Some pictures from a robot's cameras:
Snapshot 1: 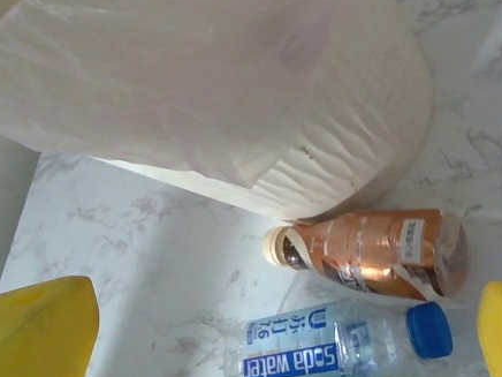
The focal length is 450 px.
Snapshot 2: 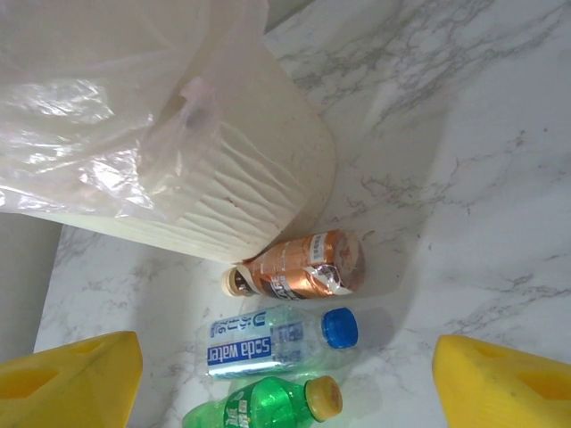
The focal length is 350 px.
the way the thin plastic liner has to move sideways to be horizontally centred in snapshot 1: right.
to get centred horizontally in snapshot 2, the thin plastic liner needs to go right.
